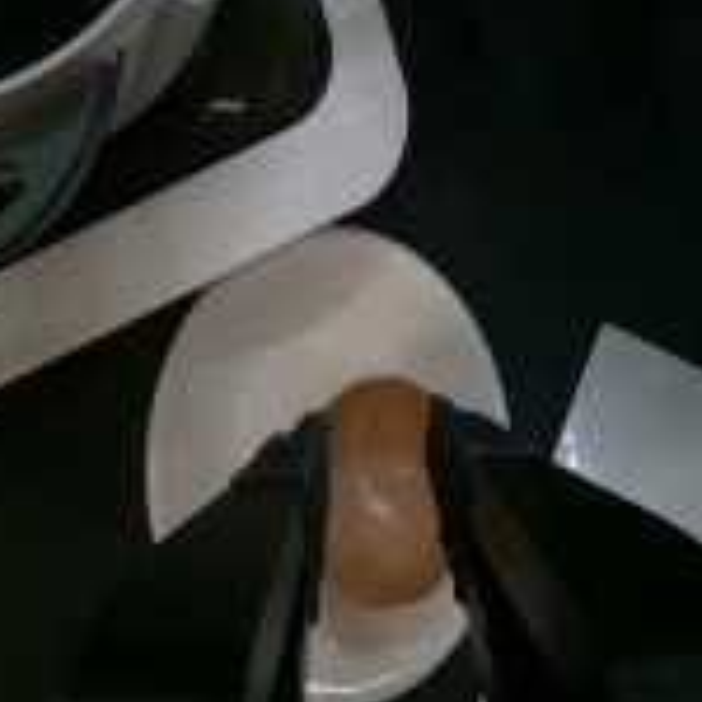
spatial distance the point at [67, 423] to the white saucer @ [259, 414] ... 2.7 inches
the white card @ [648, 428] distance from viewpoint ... 10.9 inches
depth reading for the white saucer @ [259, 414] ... 10.4 inches
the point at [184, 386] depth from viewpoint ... 10.3 inches
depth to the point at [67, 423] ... 10.4 inches
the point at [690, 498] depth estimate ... 10.9 inches
